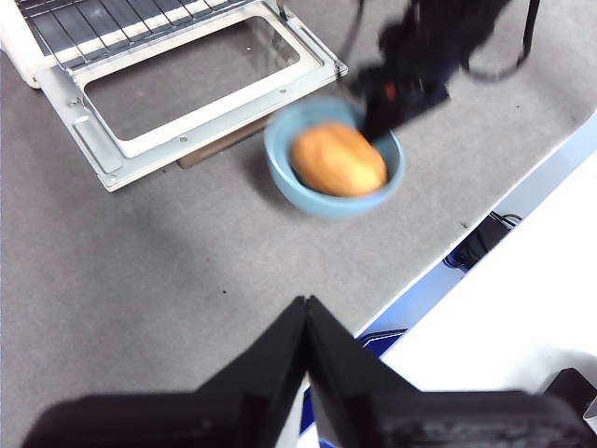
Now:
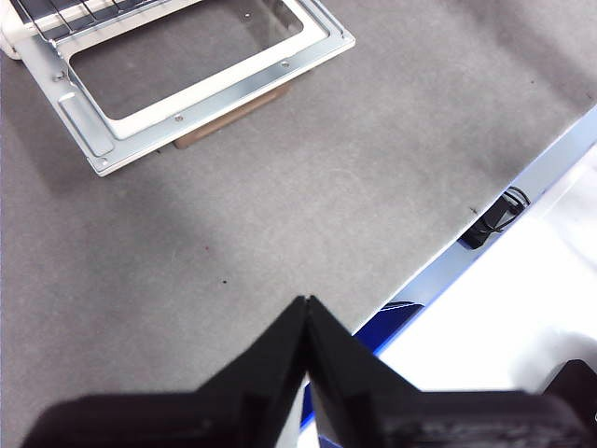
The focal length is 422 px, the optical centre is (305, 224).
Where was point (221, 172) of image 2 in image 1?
[222, 189]
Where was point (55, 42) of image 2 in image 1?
[72, 71]
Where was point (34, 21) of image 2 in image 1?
[54, 54]
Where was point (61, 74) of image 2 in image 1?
[76, 100]
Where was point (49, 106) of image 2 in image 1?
[64, 129]
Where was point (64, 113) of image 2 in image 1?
[78, 134]
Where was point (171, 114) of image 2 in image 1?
[176, 135]
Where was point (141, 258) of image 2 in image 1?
[145, 269]
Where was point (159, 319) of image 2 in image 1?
[161, 327]
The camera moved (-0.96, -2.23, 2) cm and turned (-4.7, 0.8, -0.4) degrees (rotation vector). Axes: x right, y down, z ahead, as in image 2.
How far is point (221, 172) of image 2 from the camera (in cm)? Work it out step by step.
Match in image 1: (222, 189)
Lens distortion: small
Without the rotation = (222, 189) rotated by (4.7, -0.8, 0.4) degrees = (215, 153)
Parallax in y = 153 - 172 = -19 px
Pixels from centre = 153 - 224 = -71 px
Depth = (focal length * move down - pixels from centre * move ahead) / parallax = (422 * (-2.23) - (-71) * 2) / (-19) = (-941.06 - (-142)) / (-19) = -799.06 / (-19) = 42.1 cm
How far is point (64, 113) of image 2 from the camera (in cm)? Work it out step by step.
Match in image 1: (78, 134)
Lens distortion: small
Without the rotation = (78, 134) rotated by (4.7, -0.8, 0.4) degrees = (66, 95)
Parallax in y = 95 - 113 = -18 px
Pixels from centre = 95 - 224 = -129 px
Depth = (focal length * move down - pixels from centre * move ahead) / parallax = (422 * (-2.23) - (-129) * 2) / (-18) = (-941.06 - (-258)) / (-18) = -683.06 / (-18) = 37.9 cm
